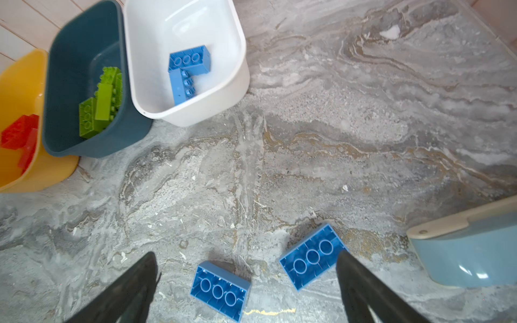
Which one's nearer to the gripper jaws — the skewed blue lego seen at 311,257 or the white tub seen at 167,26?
The skewed blue lego
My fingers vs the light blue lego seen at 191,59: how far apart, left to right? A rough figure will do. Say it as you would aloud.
Left nine centimetres
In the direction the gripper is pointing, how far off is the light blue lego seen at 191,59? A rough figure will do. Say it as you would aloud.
Twenty-five centimetres
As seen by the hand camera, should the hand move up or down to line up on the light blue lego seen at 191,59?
Up
